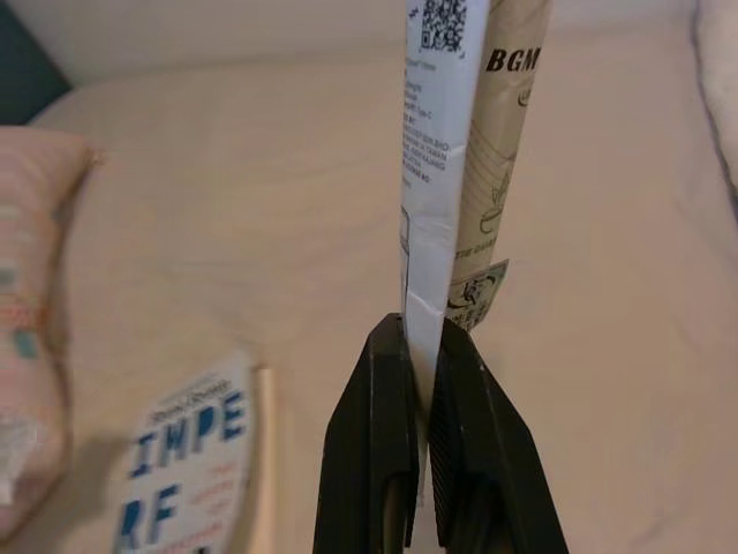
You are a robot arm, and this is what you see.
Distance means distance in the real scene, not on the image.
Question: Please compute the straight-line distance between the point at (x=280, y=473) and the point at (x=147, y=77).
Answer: 868 millimetres

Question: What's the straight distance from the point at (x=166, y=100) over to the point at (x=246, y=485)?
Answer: 737 millimetres

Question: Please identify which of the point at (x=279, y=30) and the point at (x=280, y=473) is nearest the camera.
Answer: The point at (x=280, y=473)

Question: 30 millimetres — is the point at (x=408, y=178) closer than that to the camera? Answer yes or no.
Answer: No

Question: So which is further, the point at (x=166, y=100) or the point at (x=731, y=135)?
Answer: The point at (x=166, y=100)

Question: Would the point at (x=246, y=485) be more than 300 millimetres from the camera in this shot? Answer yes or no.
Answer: Yes

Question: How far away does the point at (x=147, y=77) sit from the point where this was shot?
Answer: 929 millimetres

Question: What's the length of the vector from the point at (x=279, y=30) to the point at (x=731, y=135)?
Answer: 717 millimetres

